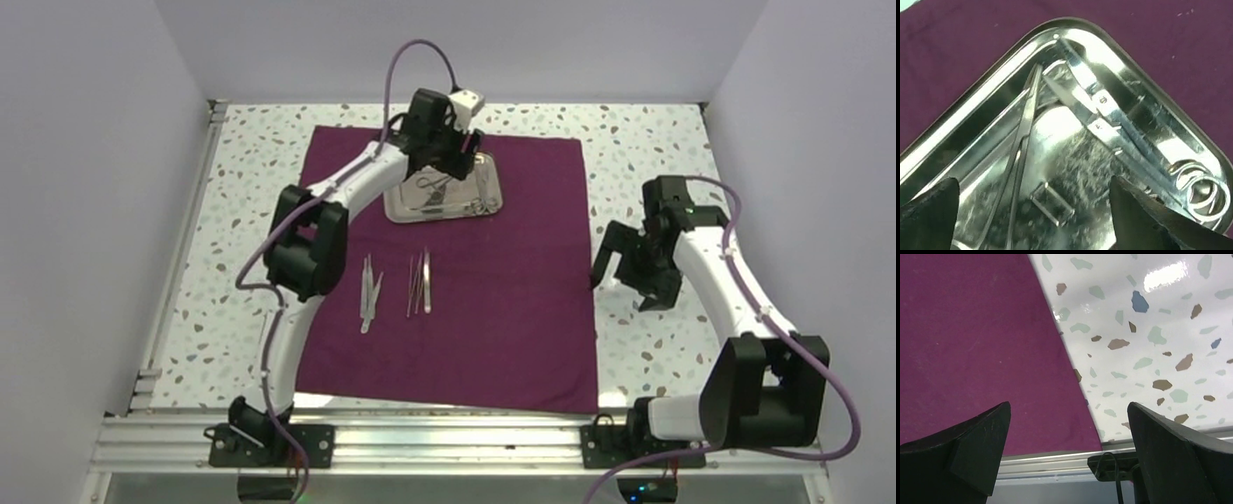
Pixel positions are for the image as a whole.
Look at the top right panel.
Prompt: Can you tell me which is farther away, point column 1031, row 234 or point column 952, row 227? Return JSON.
Response: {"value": "point column 1031, row 234"}

Prompt: The steel tray at column 1070, row 162: more than 10 cm from the lens or not? Return JSON.
Response: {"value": true}

Prompt: Find the distance between point column 969, row 168 and the camera. Give it in centimetres. Return JSON.
Response: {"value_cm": 20.3}

Prompt: Is it more than 8.4 cm from the camera to point column 1024, row 129? Return JSON.
Response: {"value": true}

Prompt: Looking at this photo, what's the depth of point column 1214, row 5? Give it in centimetres. Return JSON.
Response: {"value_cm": 22.2}

Prompt: Is point column 1209, row 8 nearer than 9 cm to the camera or not? Return JSON.
Response: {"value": false}

Prompt: need distance the steel tray at column 1070, row 162 to point column 1209, row 8
Give it in centimetres. Return JSON.
Response: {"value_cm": 13.4}

Prompt: What depth would a depth sensor at the camera report for point column 1103, row 160? Give it in centimetres. Return JSON.
Response: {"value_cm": 21.1}

